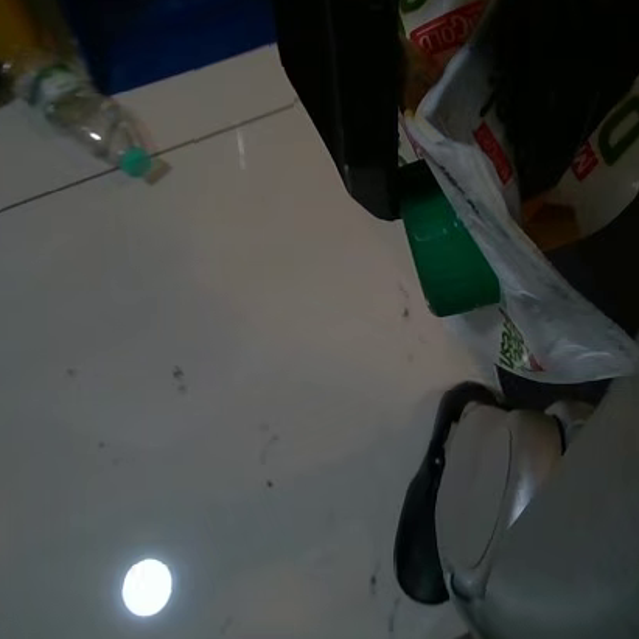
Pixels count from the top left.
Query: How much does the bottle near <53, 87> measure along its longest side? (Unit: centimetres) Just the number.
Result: 19.6
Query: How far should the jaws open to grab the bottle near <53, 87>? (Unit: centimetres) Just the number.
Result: 5.7
